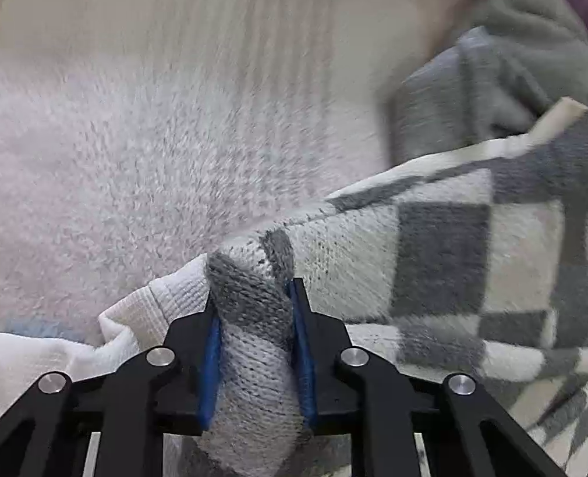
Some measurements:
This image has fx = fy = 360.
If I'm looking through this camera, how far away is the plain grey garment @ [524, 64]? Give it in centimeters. 16
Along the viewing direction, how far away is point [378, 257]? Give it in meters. 0.14
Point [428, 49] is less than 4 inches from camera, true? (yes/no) no
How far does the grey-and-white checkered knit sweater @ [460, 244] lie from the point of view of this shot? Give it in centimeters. 14
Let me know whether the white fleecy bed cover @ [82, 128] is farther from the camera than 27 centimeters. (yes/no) no
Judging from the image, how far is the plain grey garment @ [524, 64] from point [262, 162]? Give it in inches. 7
